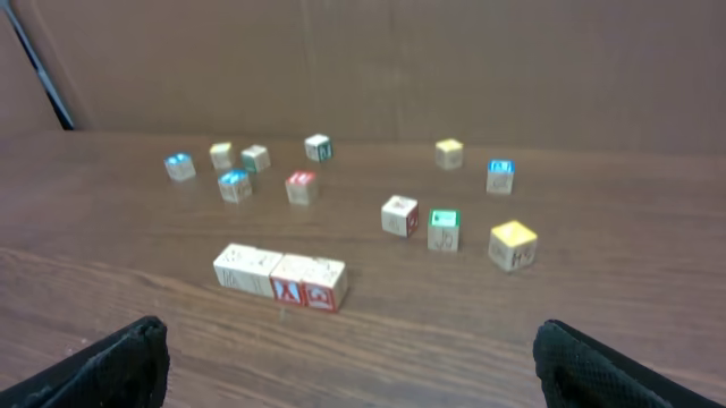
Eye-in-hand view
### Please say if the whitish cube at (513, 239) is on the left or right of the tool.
Right.

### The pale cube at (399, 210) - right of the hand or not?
Yep.

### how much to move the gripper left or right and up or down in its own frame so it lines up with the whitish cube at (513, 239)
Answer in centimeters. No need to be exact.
14 cm right, then 9 cm down.

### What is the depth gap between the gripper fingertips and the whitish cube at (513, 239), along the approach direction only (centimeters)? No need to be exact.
21 cm.

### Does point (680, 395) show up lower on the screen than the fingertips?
Yep.

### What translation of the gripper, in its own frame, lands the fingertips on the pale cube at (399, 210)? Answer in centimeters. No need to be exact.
4 cm right, then 10 cm down, then 28 cm forward.

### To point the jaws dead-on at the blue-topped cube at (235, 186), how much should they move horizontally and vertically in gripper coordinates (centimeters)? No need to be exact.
17 cm left, then 11 cm down.

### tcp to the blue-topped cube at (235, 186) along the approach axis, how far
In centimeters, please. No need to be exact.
37 cm.

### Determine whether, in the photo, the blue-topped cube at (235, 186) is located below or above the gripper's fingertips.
Above.

